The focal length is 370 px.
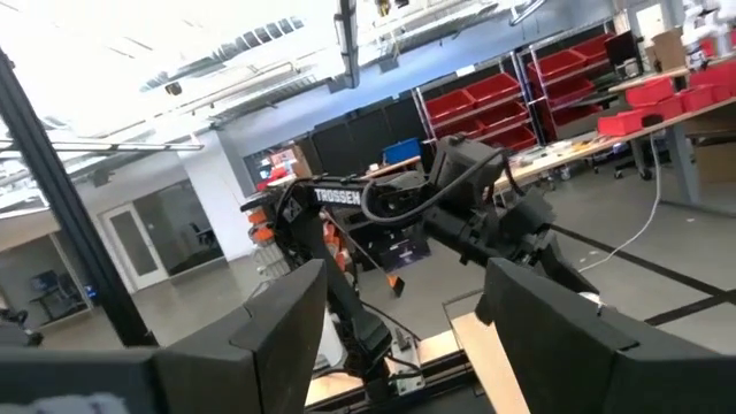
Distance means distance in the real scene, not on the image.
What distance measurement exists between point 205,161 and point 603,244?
4686 mm

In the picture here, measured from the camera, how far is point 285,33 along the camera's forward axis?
3902 millimetres

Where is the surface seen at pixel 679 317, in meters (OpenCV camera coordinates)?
(1.490, 0.524, 1.770)

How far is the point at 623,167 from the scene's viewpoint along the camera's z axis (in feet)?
13.235

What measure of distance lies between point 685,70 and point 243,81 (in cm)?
421.5

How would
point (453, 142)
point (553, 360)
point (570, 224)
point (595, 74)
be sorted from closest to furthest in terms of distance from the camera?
point (553, 360) < point (453, 142) < point (570, 224) < point (595, 74)

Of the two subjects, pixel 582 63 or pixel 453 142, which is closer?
pixel 453 142

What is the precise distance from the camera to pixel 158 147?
4762 millimetres

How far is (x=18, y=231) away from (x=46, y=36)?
103.49 inches

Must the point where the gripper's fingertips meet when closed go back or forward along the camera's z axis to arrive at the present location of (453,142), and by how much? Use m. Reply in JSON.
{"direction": "forward", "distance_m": 0.332}

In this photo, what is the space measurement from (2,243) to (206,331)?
19.695 feet

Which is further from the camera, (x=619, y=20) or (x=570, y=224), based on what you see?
(x=619, y=20)

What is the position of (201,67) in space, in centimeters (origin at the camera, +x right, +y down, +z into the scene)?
(-177.1, -149.8, 389.5)

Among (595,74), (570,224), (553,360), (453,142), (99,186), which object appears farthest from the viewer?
(99,186)

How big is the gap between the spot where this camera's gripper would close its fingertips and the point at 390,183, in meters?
0.392

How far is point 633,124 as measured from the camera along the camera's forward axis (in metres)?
2.358

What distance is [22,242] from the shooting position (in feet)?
14.239

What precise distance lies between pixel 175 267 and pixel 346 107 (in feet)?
10.299

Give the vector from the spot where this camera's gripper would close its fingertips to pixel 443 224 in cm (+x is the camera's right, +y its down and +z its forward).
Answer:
(8.0, 0.1, 34.5)

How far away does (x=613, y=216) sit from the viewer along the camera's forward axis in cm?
309.1

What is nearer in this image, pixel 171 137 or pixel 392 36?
pixel 392 36

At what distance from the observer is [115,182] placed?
4.866 meters

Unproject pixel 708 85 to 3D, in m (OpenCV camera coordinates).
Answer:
(2.128, -0.774, 2.307)

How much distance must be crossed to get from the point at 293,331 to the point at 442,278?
331.0 cm

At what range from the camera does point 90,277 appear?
607 mm

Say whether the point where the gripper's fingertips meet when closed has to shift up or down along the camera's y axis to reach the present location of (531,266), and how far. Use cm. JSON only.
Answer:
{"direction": "down", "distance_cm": 4.9}

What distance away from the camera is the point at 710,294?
1.841 meters
